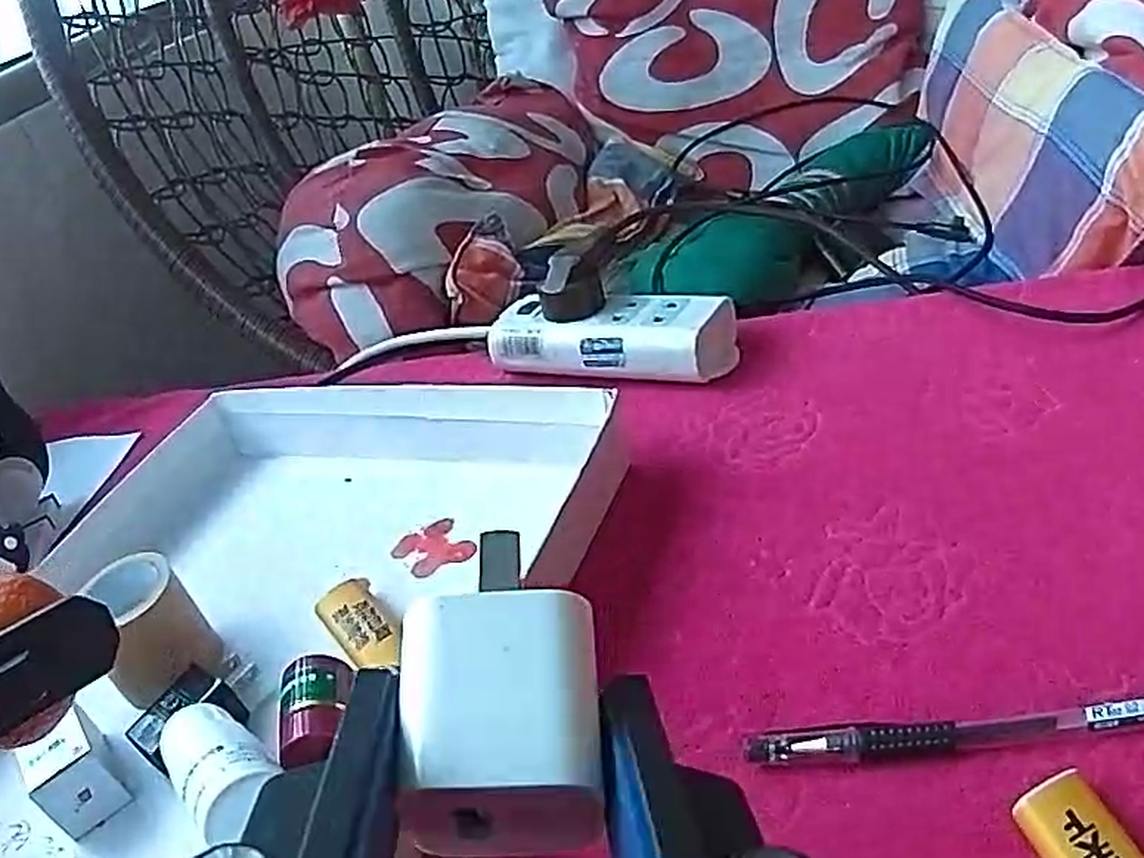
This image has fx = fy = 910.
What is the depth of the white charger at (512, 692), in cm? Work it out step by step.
Physical size ~ 2.5 cm
Edges: (398, 698), (596, 689)
Size in the image = sqrt((596 - 398)**2 + (698 - 689)**2) = 198 px
Depth = focal length * physical size / size in the image = 910 * 2.5 / 198 = 11.5 cm
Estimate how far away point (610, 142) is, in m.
0.798
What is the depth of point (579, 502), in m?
0.351
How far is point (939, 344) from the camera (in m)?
0.407
